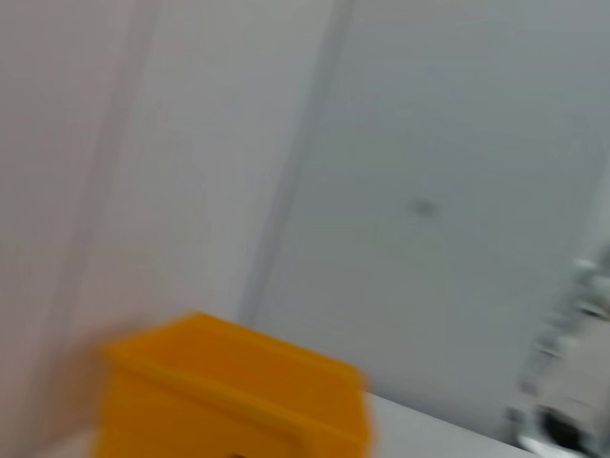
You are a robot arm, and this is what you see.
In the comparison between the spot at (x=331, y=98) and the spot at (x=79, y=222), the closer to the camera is the spot at (x=79, y=222).
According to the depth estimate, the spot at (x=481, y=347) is 838 millimetres from the camera.
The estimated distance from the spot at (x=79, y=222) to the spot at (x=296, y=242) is 493 millimetres.
